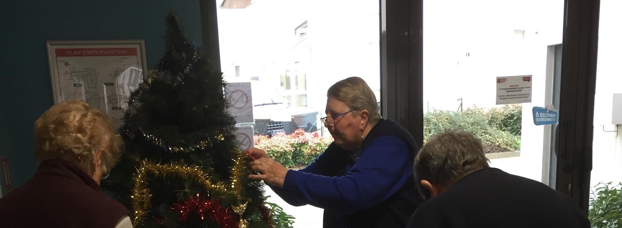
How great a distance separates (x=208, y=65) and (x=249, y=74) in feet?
3.00

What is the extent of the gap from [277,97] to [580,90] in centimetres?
183

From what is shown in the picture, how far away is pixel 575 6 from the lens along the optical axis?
2.13 meters

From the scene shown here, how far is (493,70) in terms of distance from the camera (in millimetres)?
2238

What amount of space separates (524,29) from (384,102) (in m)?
1.04

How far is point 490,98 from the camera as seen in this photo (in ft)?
7.45

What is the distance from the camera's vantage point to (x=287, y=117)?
6.93 feet

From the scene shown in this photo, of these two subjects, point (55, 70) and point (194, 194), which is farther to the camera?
point (55, 70)

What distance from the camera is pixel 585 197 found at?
2.32m

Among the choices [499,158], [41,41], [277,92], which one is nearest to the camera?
[41,41]

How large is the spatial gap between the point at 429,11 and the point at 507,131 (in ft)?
3.24

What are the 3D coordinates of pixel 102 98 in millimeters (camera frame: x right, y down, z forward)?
(-926, -67, 1612)

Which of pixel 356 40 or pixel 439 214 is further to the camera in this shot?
pixel 356 40

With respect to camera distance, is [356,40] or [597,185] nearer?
[356,40]

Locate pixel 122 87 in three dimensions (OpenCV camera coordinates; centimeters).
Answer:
(-84, -12, 162)

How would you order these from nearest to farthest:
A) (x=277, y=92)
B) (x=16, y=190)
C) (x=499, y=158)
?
(x=16, y=190), (x=277, y=92), (x=499, y=158)

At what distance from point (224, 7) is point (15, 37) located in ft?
2.90

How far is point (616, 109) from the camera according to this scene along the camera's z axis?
244 centimetres

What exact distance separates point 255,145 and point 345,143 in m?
0.72

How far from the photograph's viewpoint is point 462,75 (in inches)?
89.3

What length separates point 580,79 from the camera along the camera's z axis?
2.19 meters

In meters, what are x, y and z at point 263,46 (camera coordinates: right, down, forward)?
(-0.26, -0.38, 2.02)

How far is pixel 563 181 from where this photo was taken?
2.29m
